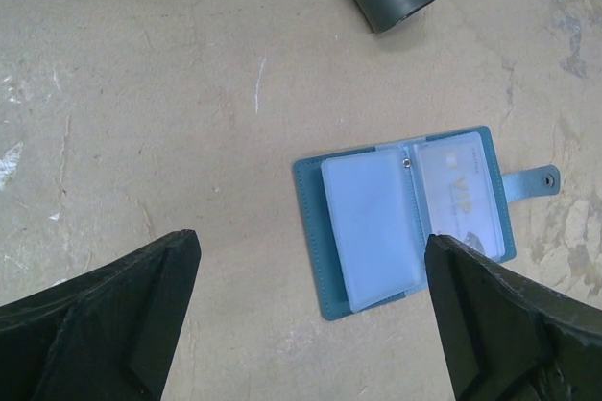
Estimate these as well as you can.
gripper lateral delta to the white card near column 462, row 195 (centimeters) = 10.1 right
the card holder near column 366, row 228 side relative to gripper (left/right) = right
